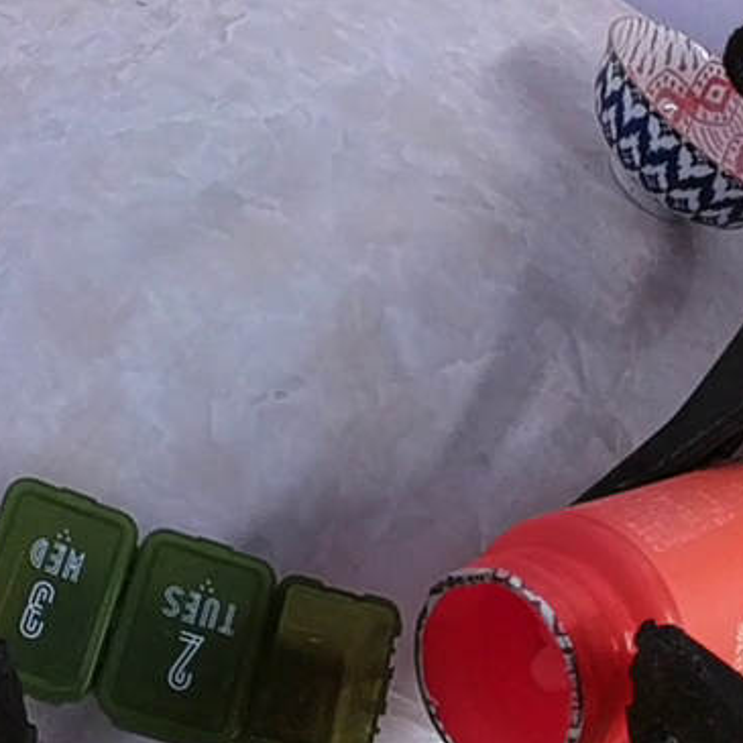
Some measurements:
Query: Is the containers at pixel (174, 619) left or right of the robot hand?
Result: Relative to my fingers, the containers at pixel (174, 619) are on my left.
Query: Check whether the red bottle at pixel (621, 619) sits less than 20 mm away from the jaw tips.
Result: No
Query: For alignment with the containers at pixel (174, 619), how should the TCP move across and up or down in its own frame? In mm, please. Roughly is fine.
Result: The alignment correction needed for the containers at pixel (174, 619) in the gripper's own frame is 29 mm left and 21 mm down.
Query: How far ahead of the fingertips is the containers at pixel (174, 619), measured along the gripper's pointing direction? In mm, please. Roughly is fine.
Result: The containers at pixel (174, 619) lie ahead of the gripper tips, along the gripper axis, by 29 mm.
